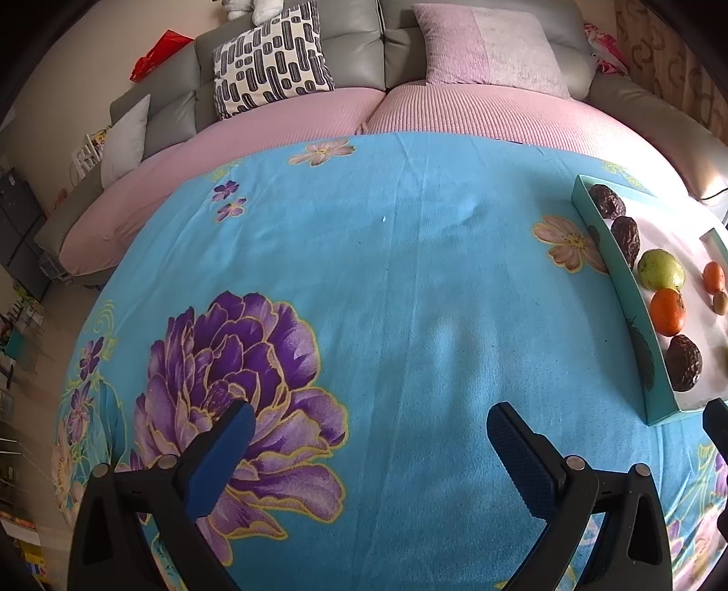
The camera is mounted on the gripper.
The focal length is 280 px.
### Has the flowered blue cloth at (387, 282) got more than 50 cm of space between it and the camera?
No

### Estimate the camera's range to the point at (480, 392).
From the viewpoint of this photo, the point at (480, 392) is 13.8 cm away.

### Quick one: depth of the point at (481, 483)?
The camera sees the point at (481, 483) at a depth of 11.2 cm.

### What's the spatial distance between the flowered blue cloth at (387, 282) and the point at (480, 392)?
The vector from the flowered blue cloth at (387, 282) to the point at (480, 392) has a length of 9.3 cm.

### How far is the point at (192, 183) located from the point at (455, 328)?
From the point at (192, 183) to the point at (455, 328) it is 45.7 cm.

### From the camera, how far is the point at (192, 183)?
The camera is separated from the point at (192, 183) by 35.4 cm.

